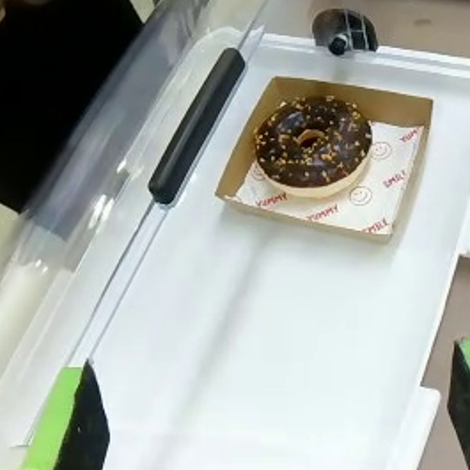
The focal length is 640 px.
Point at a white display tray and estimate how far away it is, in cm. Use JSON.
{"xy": [258, 344], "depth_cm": 44.1}
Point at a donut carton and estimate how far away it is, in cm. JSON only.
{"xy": [369, 208], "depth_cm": 48.1}
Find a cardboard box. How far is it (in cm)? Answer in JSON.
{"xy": [392, 109], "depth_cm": 51.4}
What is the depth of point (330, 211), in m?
0.486
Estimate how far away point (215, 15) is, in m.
0.389
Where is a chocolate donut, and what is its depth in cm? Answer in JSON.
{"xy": [314, 144], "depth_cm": 49.1}
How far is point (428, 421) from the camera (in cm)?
37.0
